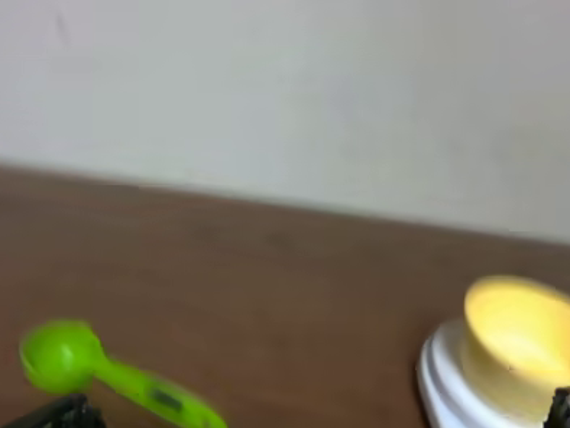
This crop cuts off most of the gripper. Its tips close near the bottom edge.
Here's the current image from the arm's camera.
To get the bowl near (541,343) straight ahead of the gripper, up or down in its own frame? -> Shift down.
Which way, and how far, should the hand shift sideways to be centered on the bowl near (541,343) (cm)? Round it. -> It's 17 cm right.
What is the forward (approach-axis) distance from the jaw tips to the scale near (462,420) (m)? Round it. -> I'd say 0.17 m.
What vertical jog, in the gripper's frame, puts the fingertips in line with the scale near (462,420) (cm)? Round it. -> You'd move 17 cm down.
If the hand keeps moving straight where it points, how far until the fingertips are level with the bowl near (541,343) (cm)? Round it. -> The bowl near (541,343) is 24 cm ahead.
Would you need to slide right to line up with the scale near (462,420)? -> Yes.
